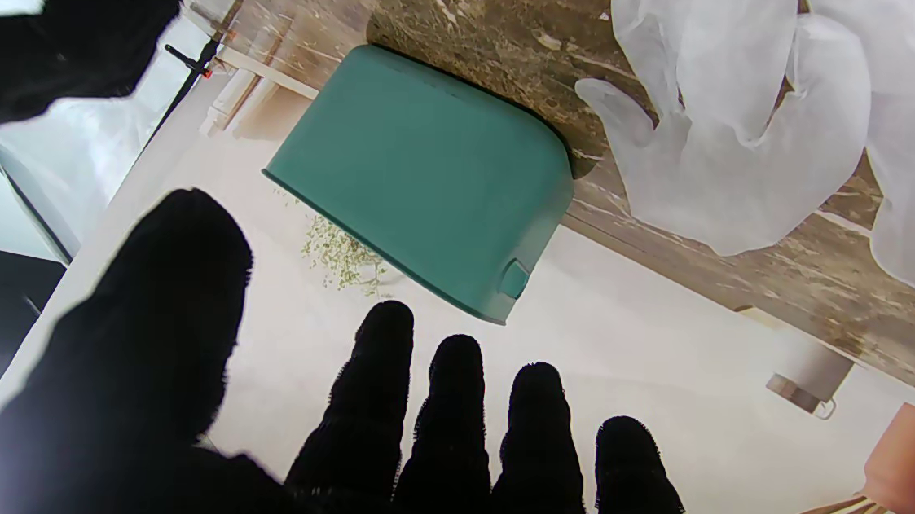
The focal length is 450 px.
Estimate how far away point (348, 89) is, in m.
0.38
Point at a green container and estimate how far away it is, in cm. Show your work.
Pixel: (425, 164)
Endpoints: (380, 253), (487, 93)
Size in the image = sqrt((487 - 380)^2 + (253 - 93)^2) = 192 px
Real size: about 14.4 cm
Depth = focal length * real size / size in the image = 450 * 14.4 / 192 = 33.8 cm
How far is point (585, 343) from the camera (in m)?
0.58
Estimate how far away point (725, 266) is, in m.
0.39
